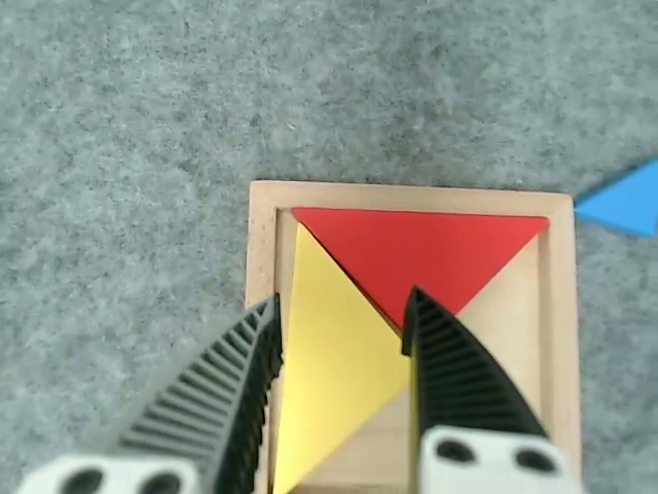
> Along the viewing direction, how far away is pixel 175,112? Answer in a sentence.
Measured from the camera, pixel 175,112 is 17.8 centimetres away.
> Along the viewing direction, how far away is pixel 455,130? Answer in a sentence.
Measured from the camera, pixel 455,130 is 18.7 centimetres away.
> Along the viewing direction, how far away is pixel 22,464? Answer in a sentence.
Measured from the camera, pixel 22,464 is 16.1 centimetres away.
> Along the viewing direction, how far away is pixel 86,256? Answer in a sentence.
Measured from the camera, pixel 86,256 is 17.0 centimetres away.
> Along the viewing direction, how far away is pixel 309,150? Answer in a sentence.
Measured from the camera, pixel 309,150 is 18.1 centimetres away.
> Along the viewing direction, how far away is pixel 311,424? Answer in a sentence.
Measured from the camera, pixel 311,424 is 16.2 centimetres away.
